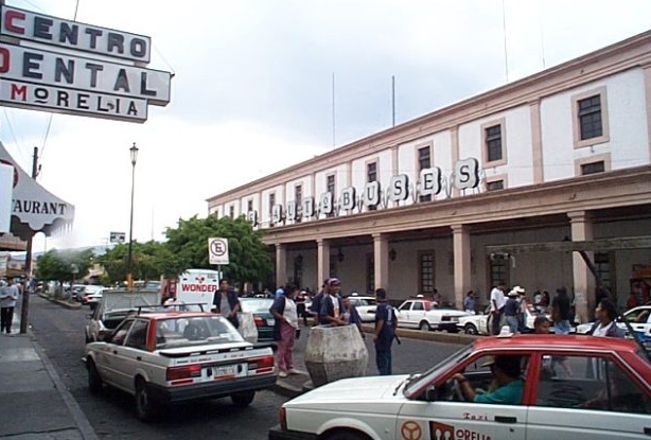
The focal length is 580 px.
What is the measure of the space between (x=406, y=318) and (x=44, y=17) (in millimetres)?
17851

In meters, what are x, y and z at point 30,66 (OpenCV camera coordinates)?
(-4.10, -2.13, 8.10)

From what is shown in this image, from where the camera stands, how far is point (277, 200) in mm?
46557

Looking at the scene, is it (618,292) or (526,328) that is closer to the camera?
(526,328)

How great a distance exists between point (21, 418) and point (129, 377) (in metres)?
1.51

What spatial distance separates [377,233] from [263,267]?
10.6m

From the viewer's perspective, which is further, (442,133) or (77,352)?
(442,133)

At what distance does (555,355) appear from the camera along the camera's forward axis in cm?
439

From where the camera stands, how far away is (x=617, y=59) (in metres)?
22.5

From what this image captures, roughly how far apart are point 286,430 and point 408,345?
1215 cm

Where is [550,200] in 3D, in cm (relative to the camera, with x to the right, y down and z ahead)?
(861, -73, 2233)

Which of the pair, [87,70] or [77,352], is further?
[77,352]

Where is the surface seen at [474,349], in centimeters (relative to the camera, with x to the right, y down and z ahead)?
(122, 106, 478)

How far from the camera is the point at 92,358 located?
9.67 m

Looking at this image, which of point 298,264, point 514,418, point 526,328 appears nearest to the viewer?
point 514,418

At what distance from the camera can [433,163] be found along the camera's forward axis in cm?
3119

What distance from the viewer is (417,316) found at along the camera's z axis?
74.5 feet

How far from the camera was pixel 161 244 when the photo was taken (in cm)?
3945

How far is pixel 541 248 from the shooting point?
5.78 meters

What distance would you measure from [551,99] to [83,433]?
77.3 feet

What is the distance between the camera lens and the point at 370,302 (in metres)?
27.6

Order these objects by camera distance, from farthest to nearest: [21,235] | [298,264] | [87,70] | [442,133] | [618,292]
[298,264]
[442,133]
[618,292]
[21,235]
[87,70]

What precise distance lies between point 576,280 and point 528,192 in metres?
3.81
